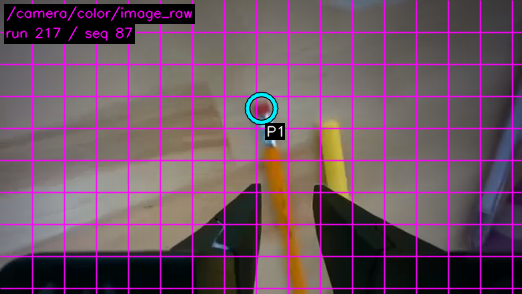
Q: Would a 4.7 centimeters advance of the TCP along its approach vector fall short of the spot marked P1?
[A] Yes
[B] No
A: [B] No
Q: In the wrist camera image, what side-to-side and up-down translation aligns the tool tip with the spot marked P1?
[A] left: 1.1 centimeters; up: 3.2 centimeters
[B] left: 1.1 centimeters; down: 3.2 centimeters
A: [A] left: 1.1 centimeters; up: 3.2 centimeters
